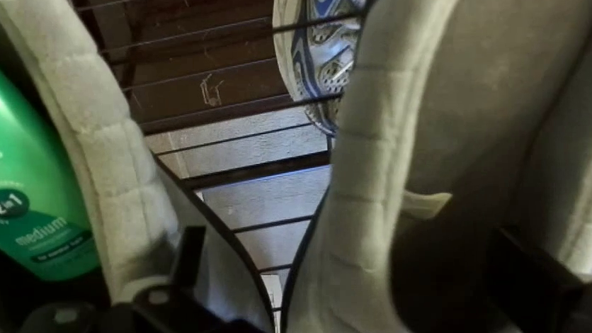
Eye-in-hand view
Q: between the surface at column 190, row 331 and the surface at column 75, row 215 which is further from camera
A: surface at column 75, row 215
Q: depth of the surface at column 408, row 98
I need it in mm. Number only.
A: 130
Q: how far away is the surface at column 451, row 190 from the camera in this shot
I need it in mm. Number only.
A: 175
Q: Could you check which is nearer to the camera, the surface at column 112, row 37 or the surface at column 481, row 78?
A: surface at column 481, row 78
